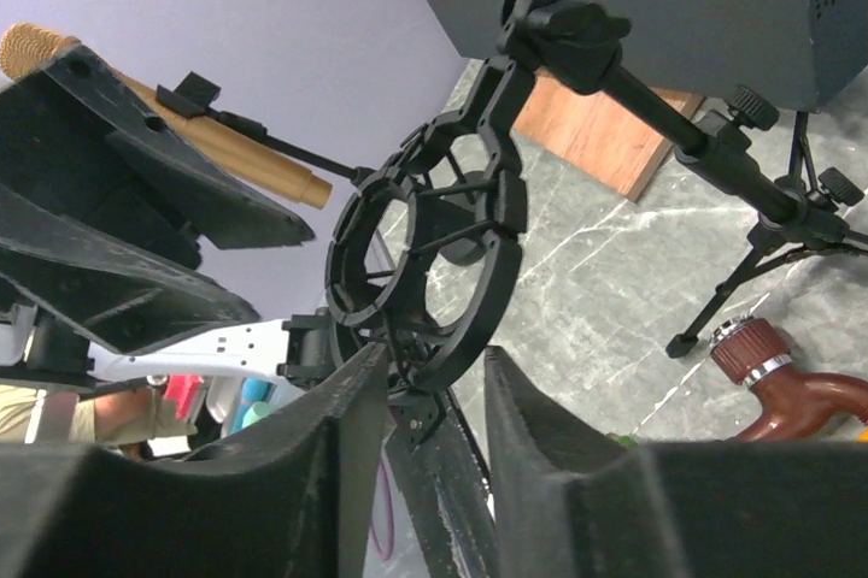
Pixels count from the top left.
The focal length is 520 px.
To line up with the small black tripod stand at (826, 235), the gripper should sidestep right.
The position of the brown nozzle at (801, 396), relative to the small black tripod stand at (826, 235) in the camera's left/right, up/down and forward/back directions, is 2 mm left, 85 mm down and 17 mm forward.
